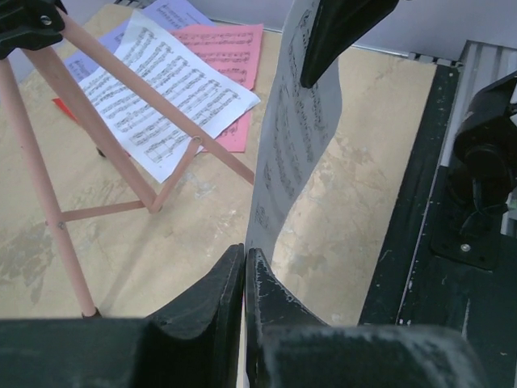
How far is the small black joint at x=3, y=24 beyond where the jaws currently end, along the gripper axis?
Roughly 13.4 centimeters.
Side offset from my fingertips to the small black joint at x=3, y=24?
15.0 centimeters left, roughly.
